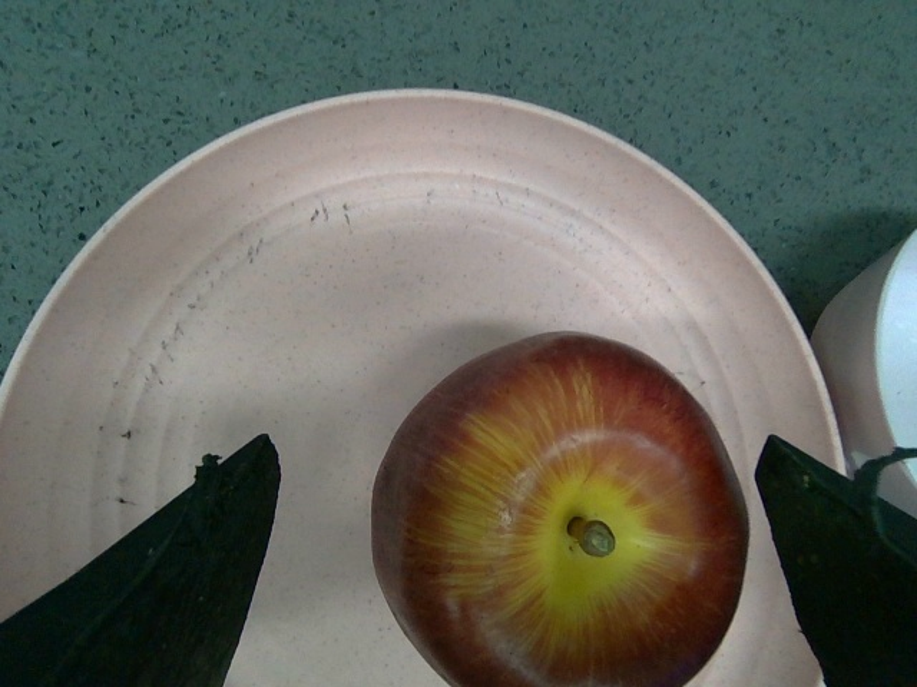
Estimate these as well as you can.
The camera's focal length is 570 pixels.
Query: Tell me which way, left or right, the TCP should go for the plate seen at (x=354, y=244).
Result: left
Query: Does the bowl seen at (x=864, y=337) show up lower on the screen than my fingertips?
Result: No
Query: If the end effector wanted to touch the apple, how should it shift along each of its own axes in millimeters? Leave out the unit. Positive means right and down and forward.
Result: [8, 8, -7]
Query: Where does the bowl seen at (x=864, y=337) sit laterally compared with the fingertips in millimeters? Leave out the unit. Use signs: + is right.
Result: 102
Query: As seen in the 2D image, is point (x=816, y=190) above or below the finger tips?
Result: Above
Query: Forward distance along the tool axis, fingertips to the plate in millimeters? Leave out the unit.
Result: 93
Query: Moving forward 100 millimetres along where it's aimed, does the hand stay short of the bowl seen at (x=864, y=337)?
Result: No
